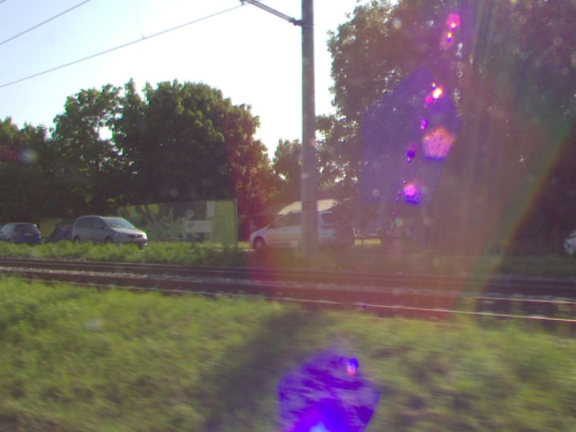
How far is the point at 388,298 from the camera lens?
310 inches

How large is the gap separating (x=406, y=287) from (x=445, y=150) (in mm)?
12013

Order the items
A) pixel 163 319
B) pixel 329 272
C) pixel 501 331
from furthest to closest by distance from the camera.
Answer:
pixel 329 272
pixel 163 319
pixel 501 331

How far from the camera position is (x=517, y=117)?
58.9 feet

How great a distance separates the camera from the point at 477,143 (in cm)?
1911

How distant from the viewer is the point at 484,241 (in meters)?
19.0

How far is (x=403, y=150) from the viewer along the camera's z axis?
2101cm

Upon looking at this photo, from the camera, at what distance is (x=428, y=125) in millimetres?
20842

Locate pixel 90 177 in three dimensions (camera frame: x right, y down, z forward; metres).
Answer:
(-20.29, -3.84, 63.47)

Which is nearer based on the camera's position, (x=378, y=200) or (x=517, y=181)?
(x=517, y=181)

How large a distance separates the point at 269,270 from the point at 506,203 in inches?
361

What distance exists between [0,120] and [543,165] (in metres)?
67.0

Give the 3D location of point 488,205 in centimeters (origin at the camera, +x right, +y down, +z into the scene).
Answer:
(696, -35, 1895)

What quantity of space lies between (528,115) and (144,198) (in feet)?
138

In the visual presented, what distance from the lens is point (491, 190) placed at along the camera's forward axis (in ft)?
60.7

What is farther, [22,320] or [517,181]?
[517,181]

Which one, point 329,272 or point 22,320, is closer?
point 22,320

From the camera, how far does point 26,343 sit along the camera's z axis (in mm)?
5878

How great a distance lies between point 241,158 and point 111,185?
500 inches

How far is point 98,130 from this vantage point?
5434cm

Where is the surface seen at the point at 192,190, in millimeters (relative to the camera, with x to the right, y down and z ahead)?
(-8662, -2275, 55049)

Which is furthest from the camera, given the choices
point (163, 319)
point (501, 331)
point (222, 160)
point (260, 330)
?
point (222, 160)

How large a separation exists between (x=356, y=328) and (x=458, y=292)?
4.04 m
